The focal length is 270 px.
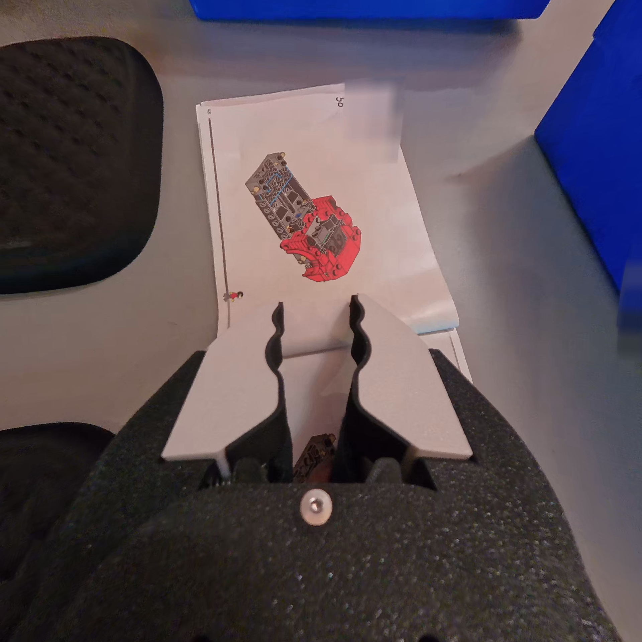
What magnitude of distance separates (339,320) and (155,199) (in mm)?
138

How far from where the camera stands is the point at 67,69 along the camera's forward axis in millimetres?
177

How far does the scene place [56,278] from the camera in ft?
0.488

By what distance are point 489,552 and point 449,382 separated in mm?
42

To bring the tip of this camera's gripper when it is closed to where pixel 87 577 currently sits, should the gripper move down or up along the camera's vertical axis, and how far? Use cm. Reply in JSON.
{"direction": "down", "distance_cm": 5.2}

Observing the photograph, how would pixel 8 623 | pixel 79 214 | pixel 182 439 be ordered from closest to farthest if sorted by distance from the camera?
1. pixel 182 439
2. pixel 8 623
3. pixel 79 214

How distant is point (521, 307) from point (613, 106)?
107 millimetres

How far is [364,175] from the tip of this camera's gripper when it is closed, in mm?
95

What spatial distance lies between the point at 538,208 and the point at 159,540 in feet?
0.759

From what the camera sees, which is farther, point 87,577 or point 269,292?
point 269,292

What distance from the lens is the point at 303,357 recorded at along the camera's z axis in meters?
0.142

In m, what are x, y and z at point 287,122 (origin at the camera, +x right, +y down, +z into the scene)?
(-0.023, -0.137, 0.186)

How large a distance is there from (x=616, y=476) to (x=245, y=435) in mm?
176

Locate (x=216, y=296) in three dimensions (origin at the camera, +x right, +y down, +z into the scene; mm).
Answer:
(-59, -14, 153)

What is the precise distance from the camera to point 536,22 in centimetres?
21.6

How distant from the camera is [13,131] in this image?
16.1 cm

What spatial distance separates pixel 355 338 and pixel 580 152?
179 millimetres

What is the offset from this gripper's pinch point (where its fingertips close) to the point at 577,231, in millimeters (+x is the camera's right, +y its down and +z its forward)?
(158, -45, 20)

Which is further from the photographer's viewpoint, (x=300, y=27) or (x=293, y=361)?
(x=300, y=27)

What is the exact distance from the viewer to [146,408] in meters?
0.073

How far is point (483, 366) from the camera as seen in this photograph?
14.2 centimetres

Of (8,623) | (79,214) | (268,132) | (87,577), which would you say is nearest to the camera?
(87,577)

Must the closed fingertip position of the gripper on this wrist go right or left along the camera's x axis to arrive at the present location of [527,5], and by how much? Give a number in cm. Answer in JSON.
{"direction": "right", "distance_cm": 15.2}

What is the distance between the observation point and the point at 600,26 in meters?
0.134

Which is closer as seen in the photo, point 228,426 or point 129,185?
point 228,426

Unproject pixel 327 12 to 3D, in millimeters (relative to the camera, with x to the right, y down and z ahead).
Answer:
(5, -240, 209)

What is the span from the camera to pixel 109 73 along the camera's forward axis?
178mm
